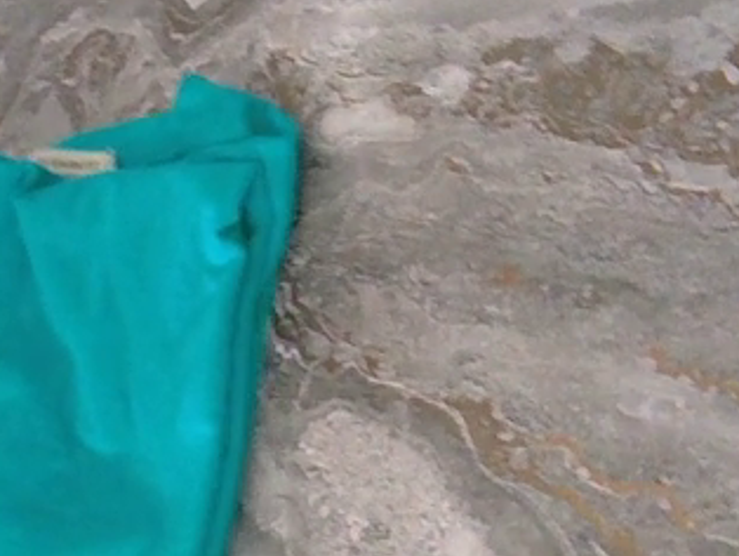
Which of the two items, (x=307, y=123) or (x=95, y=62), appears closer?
(x=307, y=123)

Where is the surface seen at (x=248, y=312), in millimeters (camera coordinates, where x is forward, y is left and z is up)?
(292, 39, -11)

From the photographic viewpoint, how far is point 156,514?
0.288 m

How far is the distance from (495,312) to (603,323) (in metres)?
0.030

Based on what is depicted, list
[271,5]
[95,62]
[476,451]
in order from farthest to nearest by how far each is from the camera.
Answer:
[95,62]
[271,5]
[476,451]

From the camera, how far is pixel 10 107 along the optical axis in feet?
1.453

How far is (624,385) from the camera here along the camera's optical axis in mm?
232

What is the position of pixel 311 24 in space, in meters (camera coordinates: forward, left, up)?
(0.325, 0.021, 0.089)

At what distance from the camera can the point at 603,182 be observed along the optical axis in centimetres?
24.7

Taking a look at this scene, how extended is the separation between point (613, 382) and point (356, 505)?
0.082 metres

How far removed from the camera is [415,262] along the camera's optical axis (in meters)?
0.277

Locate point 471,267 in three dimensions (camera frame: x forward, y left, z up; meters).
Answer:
(0.265, -0.028, 0.003)

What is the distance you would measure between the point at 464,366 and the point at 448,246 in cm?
3.6

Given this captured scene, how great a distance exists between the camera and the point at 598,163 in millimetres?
250

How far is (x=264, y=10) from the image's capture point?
0.343 metres

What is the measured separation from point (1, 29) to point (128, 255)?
232 mm

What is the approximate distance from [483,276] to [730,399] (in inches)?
2.83

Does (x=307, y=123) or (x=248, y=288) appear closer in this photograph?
(x=248, y=288)

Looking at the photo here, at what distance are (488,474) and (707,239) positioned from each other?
0.261ft

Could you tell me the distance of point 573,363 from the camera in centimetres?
24.0

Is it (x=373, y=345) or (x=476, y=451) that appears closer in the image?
(x=476, y=451)

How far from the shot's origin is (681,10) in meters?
0.246

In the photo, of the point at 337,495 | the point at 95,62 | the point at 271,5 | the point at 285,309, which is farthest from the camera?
the point at 95,62
